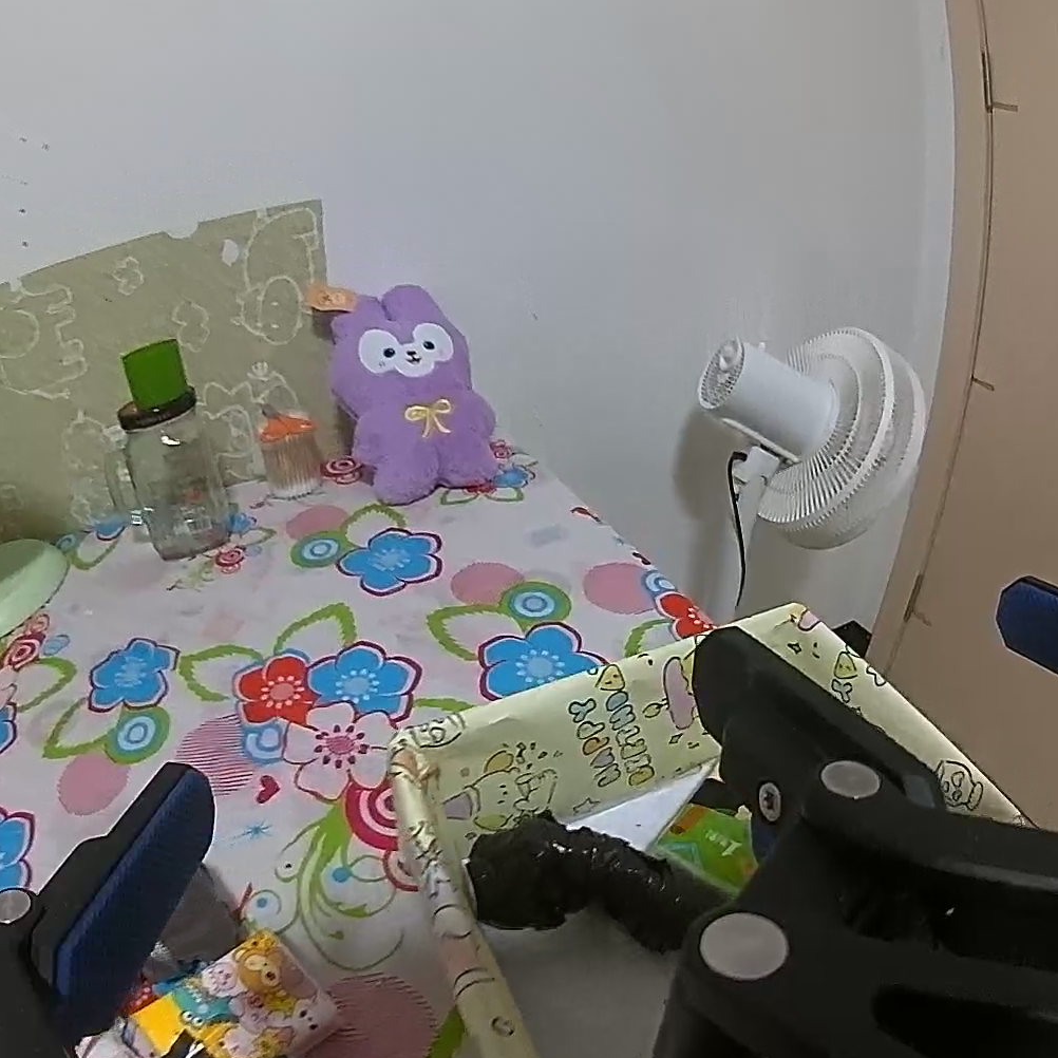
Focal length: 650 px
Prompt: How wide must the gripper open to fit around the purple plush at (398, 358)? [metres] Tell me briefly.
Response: The width across the purple plush at (398, 358) works out to 0.119 m.

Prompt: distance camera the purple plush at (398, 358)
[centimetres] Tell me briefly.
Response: Along the camera's viewing axis, the purple plush at (398, 358) is 57.1 cm out.

